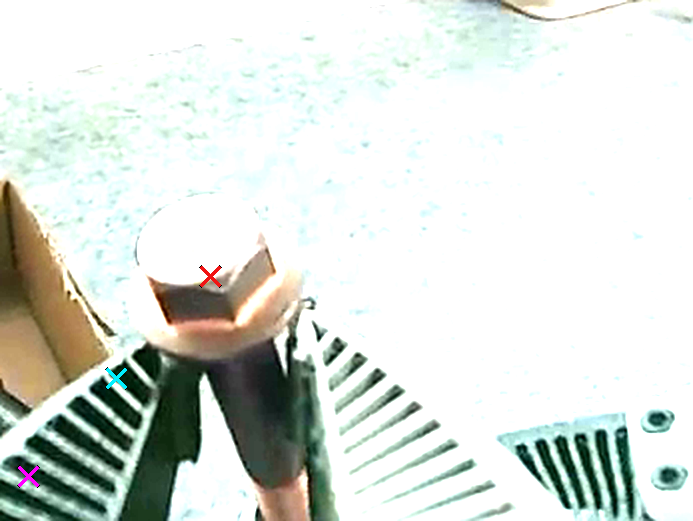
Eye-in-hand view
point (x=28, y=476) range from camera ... 0.09 meters
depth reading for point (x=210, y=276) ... 0.10 meters
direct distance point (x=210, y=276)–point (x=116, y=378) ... 0.02 meters
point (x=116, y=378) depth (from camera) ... 0.11 meters
